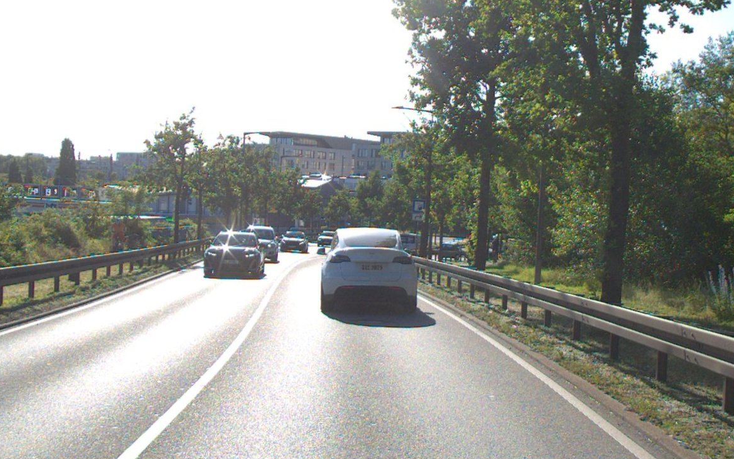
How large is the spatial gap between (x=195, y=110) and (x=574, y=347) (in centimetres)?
4034

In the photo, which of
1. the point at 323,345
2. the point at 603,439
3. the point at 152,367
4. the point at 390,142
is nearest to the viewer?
the point at 603,439

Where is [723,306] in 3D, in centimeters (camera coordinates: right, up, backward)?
(768, -159, -2164)

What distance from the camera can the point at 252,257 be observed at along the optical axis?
35099mm

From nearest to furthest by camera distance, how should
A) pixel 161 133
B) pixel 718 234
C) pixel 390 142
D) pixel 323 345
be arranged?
1. pixel 323 345
2. pixel 718 234
3. pixel 390 142
4. pixel 161 133

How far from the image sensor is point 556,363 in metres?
12.0

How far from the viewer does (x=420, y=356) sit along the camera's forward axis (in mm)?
12689

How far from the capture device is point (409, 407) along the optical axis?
29.8 feet

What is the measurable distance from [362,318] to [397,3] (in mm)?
11623

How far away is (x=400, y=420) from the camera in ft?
27.6

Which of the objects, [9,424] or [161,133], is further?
[161,133]

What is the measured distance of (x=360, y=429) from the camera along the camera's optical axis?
8.01 m

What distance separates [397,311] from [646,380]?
10147mm

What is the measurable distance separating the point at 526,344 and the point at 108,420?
6997mm

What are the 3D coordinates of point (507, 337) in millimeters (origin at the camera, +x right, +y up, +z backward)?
(2092, -1525, -15137)

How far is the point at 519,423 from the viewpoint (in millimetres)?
8333

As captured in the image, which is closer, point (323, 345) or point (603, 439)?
point (603, 439)

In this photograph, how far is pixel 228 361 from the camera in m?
12.2

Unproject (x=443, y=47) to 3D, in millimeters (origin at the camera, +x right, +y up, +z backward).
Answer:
(2047, 4614, -27177)

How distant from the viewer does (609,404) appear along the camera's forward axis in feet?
30.0

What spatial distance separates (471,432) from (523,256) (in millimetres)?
40735

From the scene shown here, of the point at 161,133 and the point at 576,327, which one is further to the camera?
the point at 161,133

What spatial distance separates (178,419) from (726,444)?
4.29 metres
